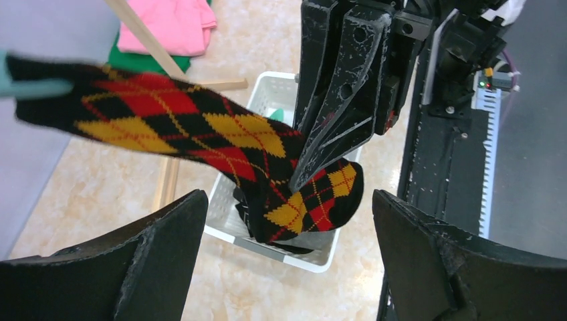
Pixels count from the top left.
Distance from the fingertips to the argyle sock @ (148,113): 89 mm.
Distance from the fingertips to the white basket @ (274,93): 434 mm.
